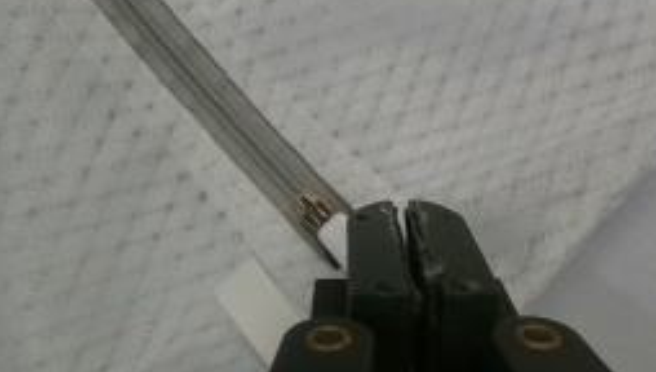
How far off is the surface at (225,11) from the small white label at pixel (251,303)? Answer in a sentence.
The surface at (225,11) lies at a distance from the small white label at pixel (251,303) of about 8.3cm.
What distance separates the surface at (605,68) from the camera? Tell me briefly.
Measured from the camera, the surface at (605,68) is 11.9cm away.
Find which of the small white label at pixel (251,303) and the surface at (68,1) lies farther from the camera. Answer in a sentence.
Between the small white label at pixel (251,303) and the surface at (68,1), the greater distance from the camera belongs to the surface at (68,1).
Could you tell me how far apart the surface at (138,148) and the surface at (605,68) really are? Answer in a sentence.
A string stretched from the surface at (138,148) to the surface at (605,68) would measure 10.6cm.
What's the z-distance of the surface at (133,6) from the camera? Tell me briefly.
The surface at (133,6) lies at roughly 15.9cm from the camera.
At what distance from the camera does the surface at (207,182) appear? Tell me briefly.
The camera is separated from the surface at (207,182) by 12.7cm.
Could you work out the distance between the surface at (68,1) and the surface at (161,298)? Answer in a sentence.
Between the surface at (68,1) and the surface at (161,298), the distance is 9.7cm.
